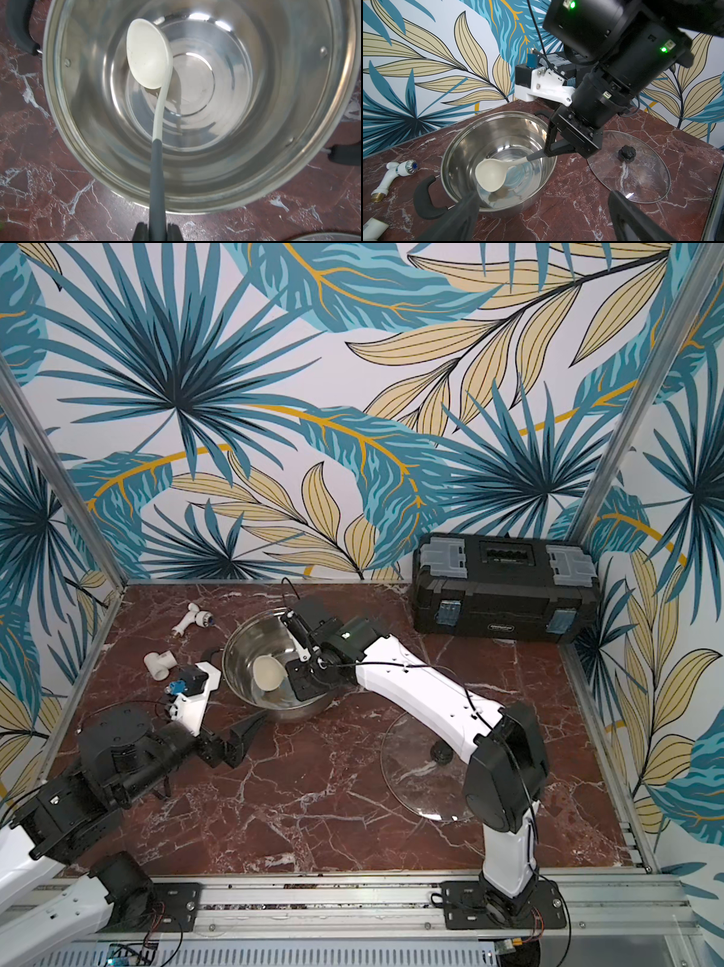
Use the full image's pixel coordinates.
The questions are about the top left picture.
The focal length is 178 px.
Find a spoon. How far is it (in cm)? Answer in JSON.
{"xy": [148, 55], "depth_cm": 21.7}
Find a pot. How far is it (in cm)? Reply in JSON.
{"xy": [295, 45], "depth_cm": 16.3}
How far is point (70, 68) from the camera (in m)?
0.197
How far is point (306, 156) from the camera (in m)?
0.129
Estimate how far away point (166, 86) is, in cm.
17.5
